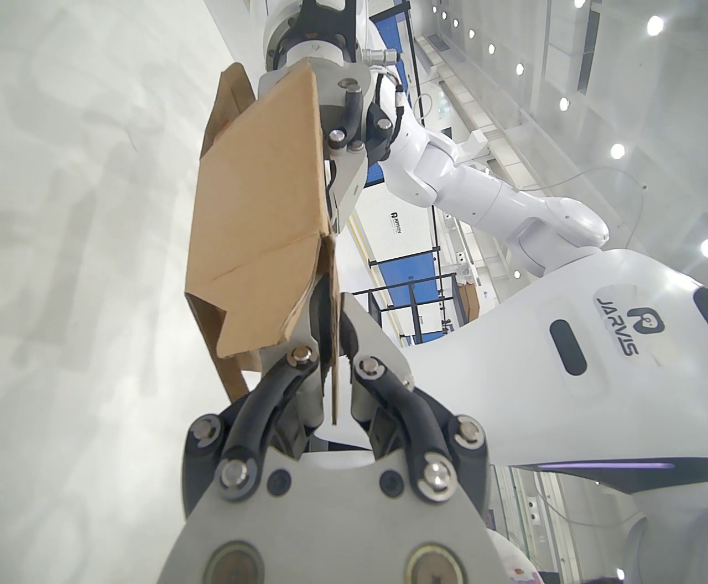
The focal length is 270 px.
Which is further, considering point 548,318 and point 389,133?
point 548,318

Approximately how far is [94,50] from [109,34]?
35 mm

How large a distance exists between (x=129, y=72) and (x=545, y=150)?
19.220ft

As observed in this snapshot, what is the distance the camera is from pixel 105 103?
223mm

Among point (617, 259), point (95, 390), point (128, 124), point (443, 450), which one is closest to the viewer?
point (443, 450)

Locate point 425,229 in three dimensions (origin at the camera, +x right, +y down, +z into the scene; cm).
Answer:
(120.9, -94.0, 367.3)

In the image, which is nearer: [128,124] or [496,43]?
[128,124]

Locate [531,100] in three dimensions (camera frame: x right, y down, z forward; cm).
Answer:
(330.6, -334.4, 423.3)

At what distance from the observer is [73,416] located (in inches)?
6.58

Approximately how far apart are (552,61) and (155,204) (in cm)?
574.2

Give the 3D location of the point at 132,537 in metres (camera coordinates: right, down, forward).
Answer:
(-0.155, 0.182, 0.180)

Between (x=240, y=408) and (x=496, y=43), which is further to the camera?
(x=496, y=43)

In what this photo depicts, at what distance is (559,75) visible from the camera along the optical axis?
11.476ft

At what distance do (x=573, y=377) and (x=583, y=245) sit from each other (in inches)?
9.84

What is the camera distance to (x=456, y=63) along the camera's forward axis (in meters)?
5.323

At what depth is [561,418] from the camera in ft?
0.945

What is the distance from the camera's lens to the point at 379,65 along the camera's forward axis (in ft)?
0.661

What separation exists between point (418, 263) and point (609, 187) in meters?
2.761

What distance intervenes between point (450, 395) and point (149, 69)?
56.8cm

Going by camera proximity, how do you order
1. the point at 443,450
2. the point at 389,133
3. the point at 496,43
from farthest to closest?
the point at 496,43 > the point at 389,133 > the point at 443,450

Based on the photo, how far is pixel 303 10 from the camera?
6.22 inches

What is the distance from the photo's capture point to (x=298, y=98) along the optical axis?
11.0cm

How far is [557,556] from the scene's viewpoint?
373.6 cm
